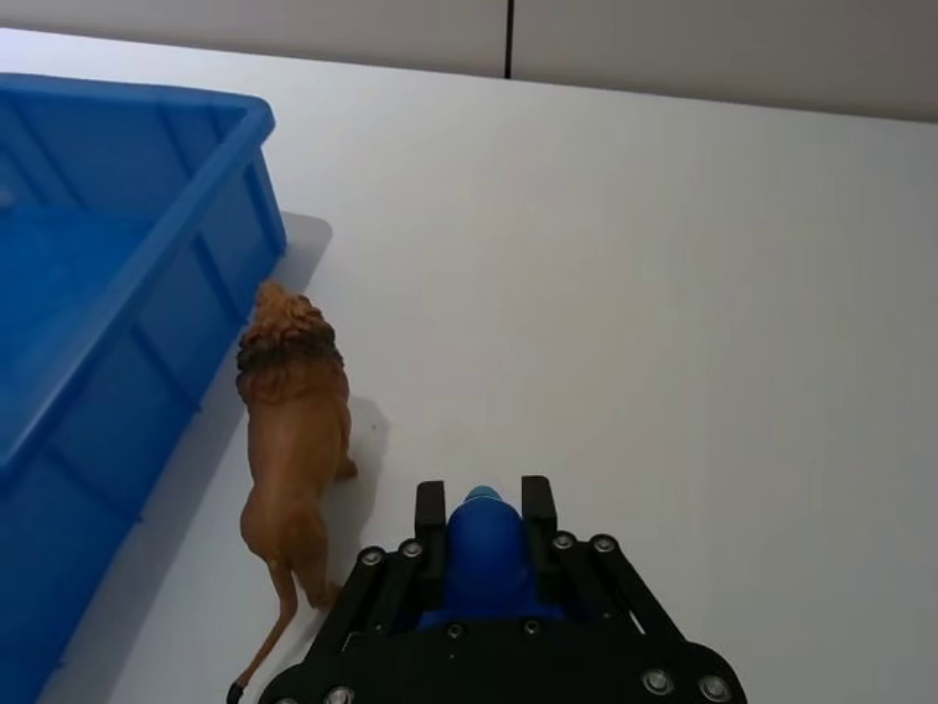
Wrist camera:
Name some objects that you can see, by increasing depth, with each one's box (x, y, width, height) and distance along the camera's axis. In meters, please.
1. brown lion figurine: [227, 282, 131, 422]; 0.174 m
2. blue plastic bin: [0, 75, 286, 629]; 0.300 m

